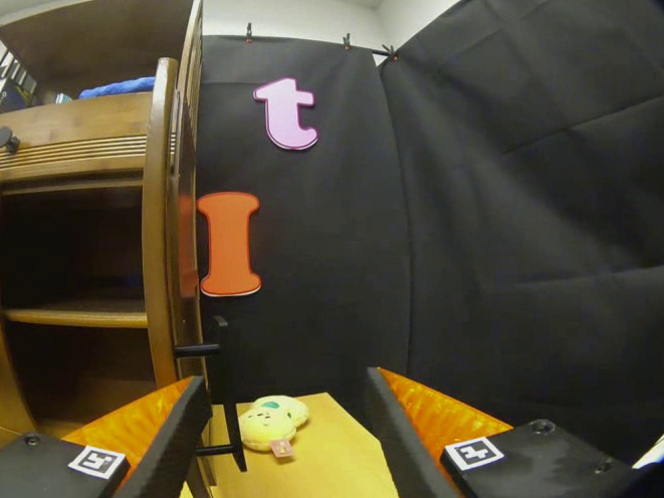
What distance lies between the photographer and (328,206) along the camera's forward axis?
3.213ft

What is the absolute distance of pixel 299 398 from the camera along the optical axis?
0.88 metres

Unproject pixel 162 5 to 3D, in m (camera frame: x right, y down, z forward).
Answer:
(-0.384, -0.694, 0.492)

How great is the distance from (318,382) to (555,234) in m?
0.82

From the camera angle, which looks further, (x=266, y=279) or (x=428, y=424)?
(x=266, y=279)

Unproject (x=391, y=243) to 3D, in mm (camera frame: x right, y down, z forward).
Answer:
(193, -19, 1032)

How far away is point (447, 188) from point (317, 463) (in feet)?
2.94

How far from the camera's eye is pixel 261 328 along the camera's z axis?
2.903 ft

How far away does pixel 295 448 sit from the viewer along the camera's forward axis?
574 millimetres

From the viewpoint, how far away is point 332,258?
0.97m

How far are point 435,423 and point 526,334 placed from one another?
0.78 m

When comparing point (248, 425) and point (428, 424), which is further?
point (248, 425)

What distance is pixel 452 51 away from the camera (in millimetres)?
855

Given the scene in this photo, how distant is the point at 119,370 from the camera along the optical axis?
0.67 m

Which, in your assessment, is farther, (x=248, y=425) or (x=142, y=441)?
(x=248, y=425)

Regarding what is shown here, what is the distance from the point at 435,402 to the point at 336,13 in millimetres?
2521

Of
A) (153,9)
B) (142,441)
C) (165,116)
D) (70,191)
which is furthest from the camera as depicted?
(153,9)

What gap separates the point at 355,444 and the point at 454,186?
2.711ft

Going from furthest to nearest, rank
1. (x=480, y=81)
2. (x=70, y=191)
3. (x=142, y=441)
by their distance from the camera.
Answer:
1. (x=480, y=81)
2. (x=70, y=191)
3. (x=142, y=441)

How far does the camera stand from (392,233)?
1036 mm

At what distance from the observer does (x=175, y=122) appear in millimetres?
398

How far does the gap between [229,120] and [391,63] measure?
0.76m

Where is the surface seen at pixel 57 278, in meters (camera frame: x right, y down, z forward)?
(-0.679, 0.093, 0.589)
